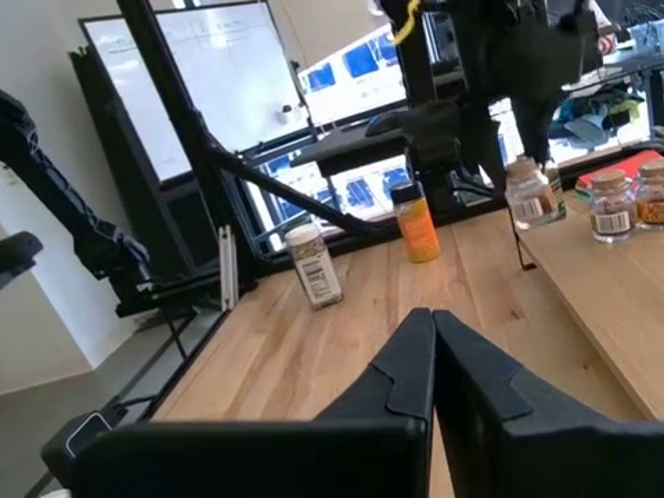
The barcode at pixel 610,223 is located 36.5 centimetres from the end effector's fingertips.
